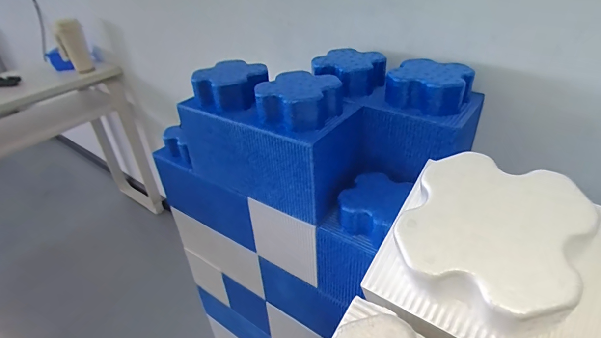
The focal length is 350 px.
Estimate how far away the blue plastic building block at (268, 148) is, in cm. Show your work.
Edge pixels: (180, 103), (353, 175)
Actual size ~ 33.3 cm
Size in the image = sqrt((353 - 180)**2 + (175 - 103)**2) = 187 px
Depth = focal length * actual size / size in the image = 350 * 33.3 / 187 = 62.3 cm
